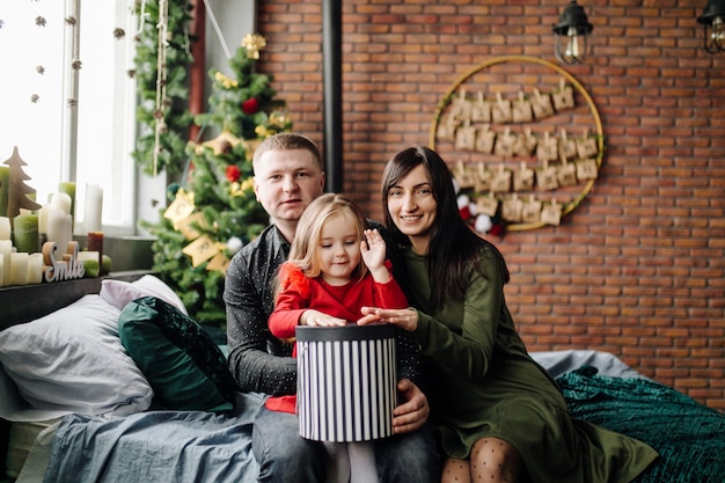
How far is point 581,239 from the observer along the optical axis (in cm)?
511

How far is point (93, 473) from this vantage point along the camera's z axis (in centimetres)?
195

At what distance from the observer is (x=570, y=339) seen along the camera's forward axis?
5.11 metres

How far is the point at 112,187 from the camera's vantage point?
14.4ft

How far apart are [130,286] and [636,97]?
3959mm

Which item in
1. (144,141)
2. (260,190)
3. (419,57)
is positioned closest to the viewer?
(260,190)

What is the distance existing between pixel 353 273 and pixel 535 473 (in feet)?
2.35

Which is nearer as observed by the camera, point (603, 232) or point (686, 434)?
point (686, 434)

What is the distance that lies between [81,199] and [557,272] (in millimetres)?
3272

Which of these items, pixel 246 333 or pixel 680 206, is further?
pixel 680 206

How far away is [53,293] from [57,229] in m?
0.28

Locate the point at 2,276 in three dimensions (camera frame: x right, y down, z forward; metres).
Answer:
(-1.13, 0.11, 2.20)

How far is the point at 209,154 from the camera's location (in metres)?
4.38

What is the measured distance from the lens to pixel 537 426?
1.87 metres

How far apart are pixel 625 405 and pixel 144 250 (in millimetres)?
2961

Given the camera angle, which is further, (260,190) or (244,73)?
(244,73)

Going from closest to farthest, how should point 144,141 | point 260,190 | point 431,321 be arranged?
point 431,321 → point 260,190 → point 144,141

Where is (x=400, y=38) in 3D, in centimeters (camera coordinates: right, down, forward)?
(28, -149, 516)

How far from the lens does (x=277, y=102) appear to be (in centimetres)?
460

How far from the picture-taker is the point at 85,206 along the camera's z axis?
320 cm

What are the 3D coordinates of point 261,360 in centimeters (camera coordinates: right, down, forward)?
(-29, 34, 199)

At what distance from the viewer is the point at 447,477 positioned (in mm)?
1819

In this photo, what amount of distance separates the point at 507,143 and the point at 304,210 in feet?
10.6
